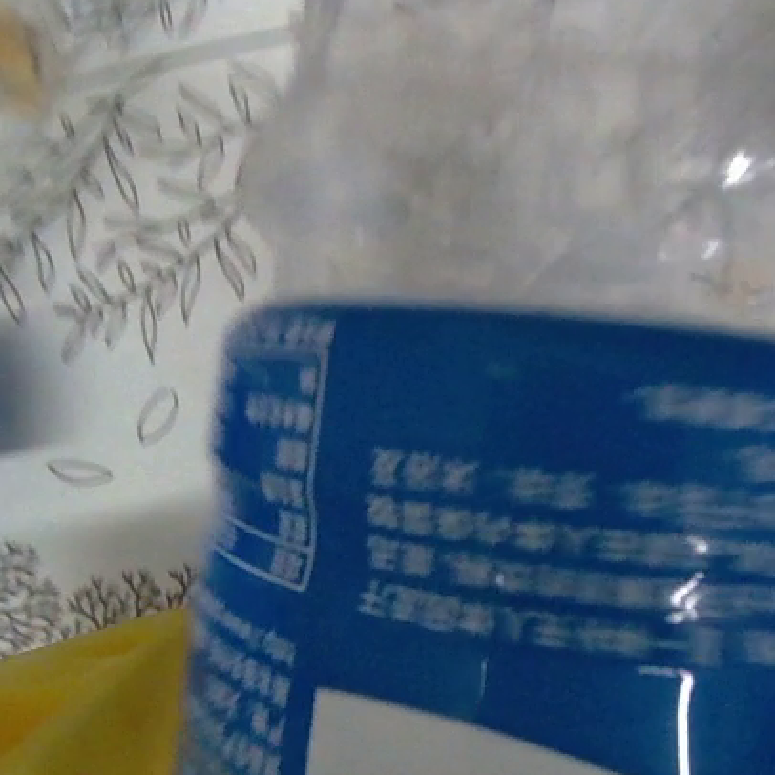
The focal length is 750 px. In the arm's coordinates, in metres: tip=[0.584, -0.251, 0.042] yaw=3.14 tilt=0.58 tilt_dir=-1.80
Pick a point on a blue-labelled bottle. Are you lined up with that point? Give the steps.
Blue-labelled bottle: pixel (565, 556)
Going straight down, the gripper lands at: (509, 637)
Gap right in the picture ≈ -0.002 m
Gap up in the picture ≈ 0.016 m
Picture right, in the arm's axes = (cos(yaw), sin(yaw)) = (cos(3.14), sin(3.14)) = (-1.000, 0.002)
Picture up, in the arm's axes = (-sin(yaw), cos(yaw)) = (-0.002, -1.000)
Move = gap right · picture right + gap up · picture up = -0.002 · (-1.000, 0.002) + 0.016 · (-0.002, -1.000) = (0.002, -0.016) m
New position = tip + move = (0.584, -0.251) + (0.002, -0.016) = (0.586, -0.267) m
Length of the move = √(0.002² + (-0.016)²) = 0.016 m
Lined up (within 0.02 m)? 0.016 < 0.02, so yes
